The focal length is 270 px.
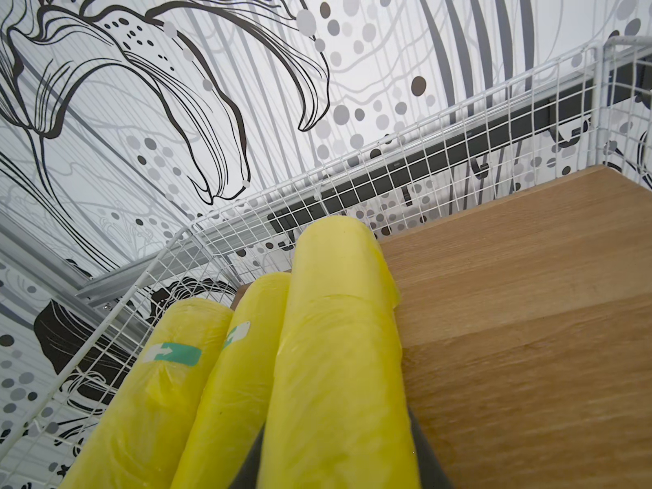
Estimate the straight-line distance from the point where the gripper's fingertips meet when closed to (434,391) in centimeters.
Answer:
5.5

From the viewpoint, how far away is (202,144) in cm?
31.1

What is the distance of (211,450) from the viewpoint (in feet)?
0.321

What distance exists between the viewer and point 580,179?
0.173 m

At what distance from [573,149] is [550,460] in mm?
321

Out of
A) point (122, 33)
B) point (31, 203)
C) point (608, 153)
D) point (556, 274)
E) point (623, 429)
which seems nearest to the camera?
point (623, 429)

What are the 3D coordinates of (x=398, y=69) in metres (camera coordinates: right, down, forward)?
(0.069, -0.154, 0.257)

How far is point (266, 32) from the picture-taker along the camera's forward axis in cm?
24.8

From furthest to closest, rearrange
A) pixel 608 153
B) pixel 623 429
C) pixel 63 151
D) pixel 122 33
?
1. pixel 63 151
2. pixel 608 153
3. pixel 122 33
4. pixel 623 429

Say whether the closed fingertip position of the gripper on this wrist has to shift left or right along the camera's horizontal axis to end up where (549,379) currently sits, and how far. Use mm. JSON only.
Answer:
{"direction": "right", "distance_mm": 87}

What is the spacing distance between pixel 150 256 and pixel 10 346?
0.194 m

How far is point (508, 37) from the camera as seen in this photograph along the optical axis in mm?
237

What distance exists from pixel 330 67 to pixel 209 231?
24.2 cm

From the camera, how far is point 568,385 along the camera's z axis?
10.4cm

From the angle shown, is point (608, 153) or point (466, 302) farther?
point (608, 153)

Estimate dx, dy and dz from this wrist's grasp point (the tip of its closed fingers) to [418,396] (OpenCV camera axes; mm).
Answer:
(39, 15, 30)

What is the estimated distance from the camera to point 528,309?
13.0 cm

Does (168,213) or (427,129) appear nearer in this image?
(427,129)

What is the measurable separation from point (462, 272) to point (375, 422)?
0.121 m

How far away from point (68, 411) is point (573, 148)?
72.1 centimetres

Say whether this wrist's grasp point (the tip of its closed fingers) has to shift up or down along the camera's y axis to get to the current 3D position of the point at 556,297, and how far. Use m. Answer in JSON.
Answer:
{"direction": "up", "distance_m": 0.027}

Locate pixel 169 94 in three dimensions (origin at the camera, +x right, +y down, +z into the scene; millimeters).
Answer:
(-157, -141, 283)

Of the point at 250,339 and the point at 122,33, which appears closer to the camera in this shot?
the point at 250,339

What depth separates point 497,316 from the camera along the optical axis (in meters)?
0.134

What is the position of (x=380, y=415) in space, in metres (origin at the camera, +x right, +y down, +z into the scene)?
(0.014, 0.041, 0.069)

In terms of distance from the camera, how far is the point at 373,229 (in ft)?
1.196

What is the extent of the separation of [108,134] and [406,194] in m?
0.343
